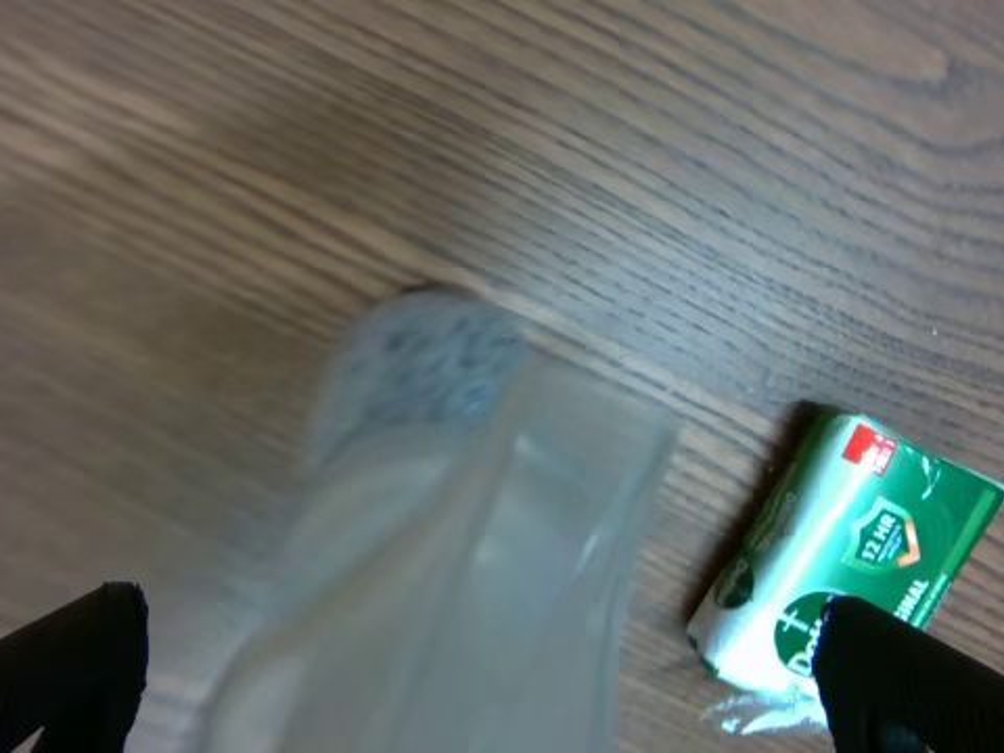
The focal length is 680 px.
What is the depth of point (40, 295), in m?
0.208
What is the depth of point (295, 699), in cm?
22.5
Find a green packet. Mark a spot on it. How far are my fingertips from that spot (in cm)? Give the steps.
Where the fingertips would meet: at (482, 619), depth ≈ 9.5 cm
Green packet: at (877, 513), depth ≈ 19.1 cm
Ahead = object depth - fingertip depth = 19.1 - 9.5 = 9.6 cm
Right of the fingertips ≈ 11.1 cm
Down from the fingertips ≈ 0.4 cm
Total distance = √(ahead² + right² + down²) = √(9.6² + 11.1² + 0.4²) = 14.7 cm
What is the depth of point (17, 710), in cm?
7.0
